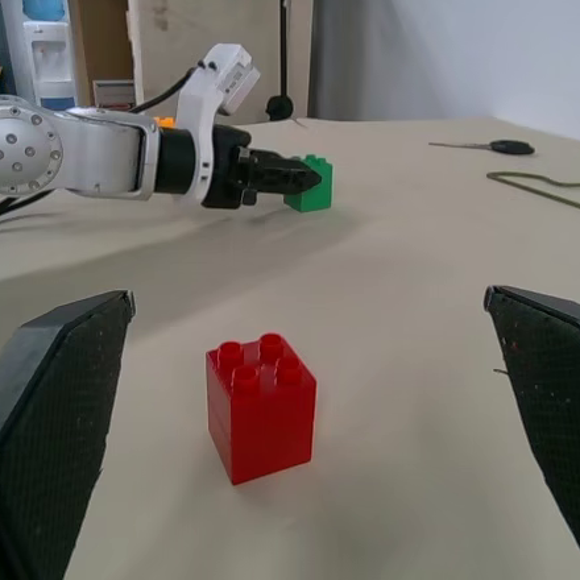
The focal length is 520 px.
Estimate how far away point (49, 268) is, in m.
0.330
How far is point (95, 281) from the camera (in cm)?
31.7
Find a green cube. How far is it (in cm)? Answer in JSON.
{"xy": [318, 198], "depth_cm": 44.7}
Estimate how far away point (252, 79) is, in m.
0.381
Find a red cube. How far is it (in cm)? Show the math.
Location: (260, 385)
Opposite edges: (243, 344), (281, 469)
Apparent size = sqrt((281 - 243)^2 + (469 - 344)^2) = 131 px
Physical size: about 4.7 cm
Depth = focal length * physical size / apparent size = 520 * 4.7 / 131 = 18.7 cm
